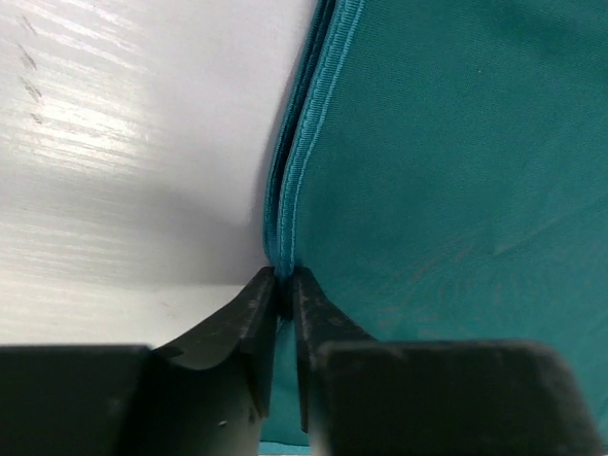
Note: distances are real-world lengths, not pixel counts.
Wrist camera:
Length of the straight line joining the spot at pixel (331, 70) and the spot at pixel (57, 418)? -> 108 mm
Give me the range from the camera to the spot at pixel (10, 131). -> 107 mm
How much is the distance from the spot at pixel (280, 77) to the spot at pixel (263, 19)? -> 16 mm
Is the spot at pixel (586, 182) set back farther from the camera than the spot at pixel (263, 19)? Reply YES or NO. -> YES
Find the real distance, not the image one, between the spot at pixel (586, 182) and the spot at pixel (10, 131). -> 199 mm
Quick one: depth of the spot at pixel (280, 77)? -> 115 mm
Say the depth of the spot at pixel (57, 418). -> 31 mm
